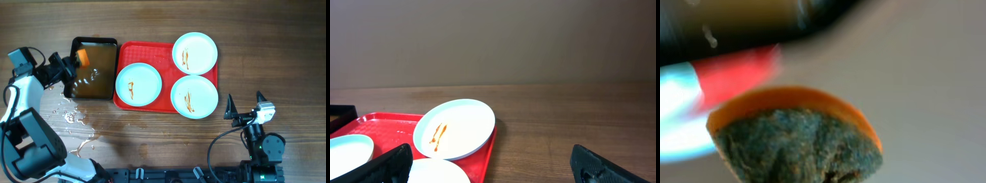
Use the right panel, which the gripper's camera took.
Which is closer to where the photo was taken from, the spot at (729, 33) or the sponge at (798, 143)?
the sponge at (798, 143)
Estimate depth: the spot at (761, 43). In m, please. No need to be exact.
0.23 metres or so.
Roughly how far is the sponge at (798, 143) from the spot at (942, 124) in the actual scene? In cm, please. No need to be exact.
approx 40 centimetres
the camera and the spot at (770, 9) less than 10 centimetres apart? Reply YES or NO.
NO.
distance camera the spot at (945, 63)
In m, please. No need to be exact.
Approximately 0.40 metres.
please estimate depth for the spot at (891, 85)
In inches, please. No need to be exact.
Maybe 19 inches.
